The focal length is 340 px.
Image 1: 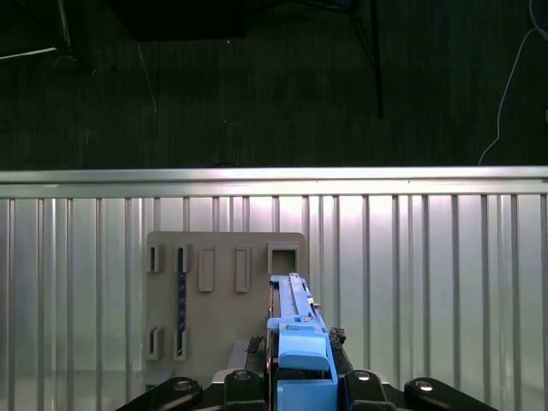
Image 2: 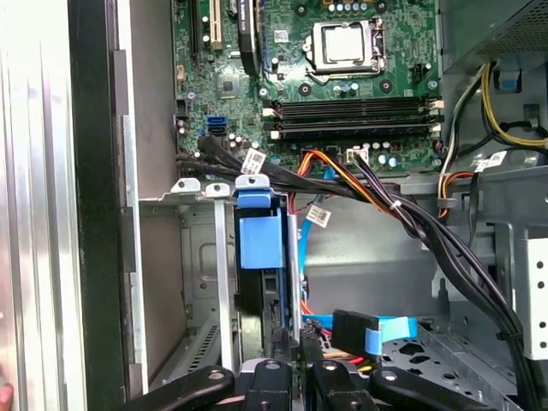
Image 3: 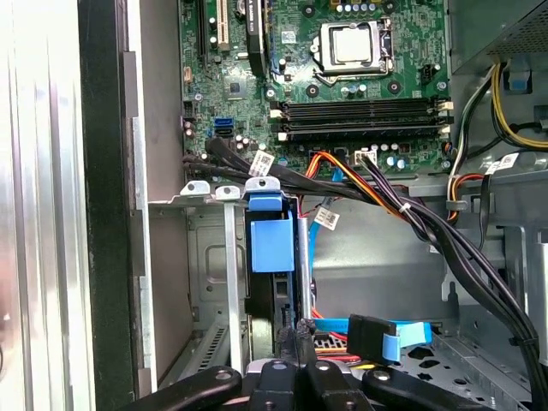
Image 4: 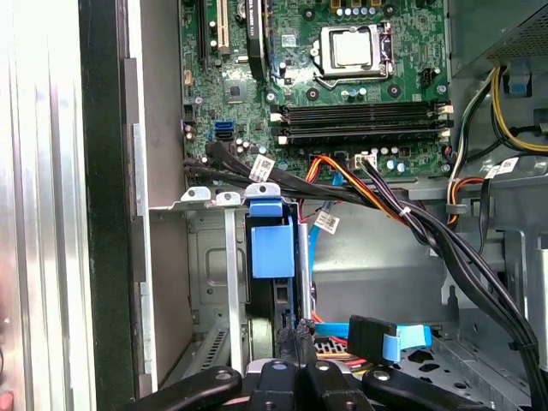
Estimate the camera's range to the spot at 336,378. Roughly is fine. 4 inches
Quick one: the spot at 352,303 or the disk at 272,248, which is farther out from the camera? the spot at 352,303
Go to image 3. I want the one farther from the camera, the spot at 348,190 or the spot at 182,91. the spot at 182,91
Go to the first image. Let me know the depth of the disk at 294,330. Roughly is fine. 5 inches
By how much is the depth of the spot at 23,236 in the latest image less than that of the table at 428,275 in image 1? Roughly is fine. 5 inches
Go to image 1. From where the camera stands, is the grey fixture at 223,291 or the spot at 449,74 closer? the grey fixture at 223,291
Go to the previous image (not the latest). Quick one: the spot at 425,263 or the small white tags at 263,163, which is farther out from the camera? the spot at 425,263
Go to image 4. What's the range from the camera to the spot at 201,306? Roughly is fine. 13 inches
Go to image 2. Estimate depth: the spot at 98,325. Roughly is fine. 6 inches
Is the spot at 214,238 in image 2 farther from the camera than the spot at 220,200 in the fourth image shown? yes
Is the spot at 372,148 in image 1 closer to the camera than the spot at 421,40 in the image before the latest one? no
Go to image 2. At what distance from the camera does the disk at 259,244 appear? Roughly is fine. 7 inches
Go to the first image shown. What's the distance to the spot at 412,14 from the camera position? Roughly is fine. 50 inches
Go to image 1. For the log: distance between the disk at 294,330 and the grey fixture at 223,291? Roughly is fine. 13 inches
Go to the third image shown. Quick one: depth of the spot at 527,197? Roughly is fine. 9 inches
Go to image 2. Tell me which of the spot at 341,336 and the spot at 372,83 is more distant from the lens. the spot at 372,83
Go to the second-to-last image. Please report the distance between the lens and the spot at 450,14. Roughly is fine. 12 inches
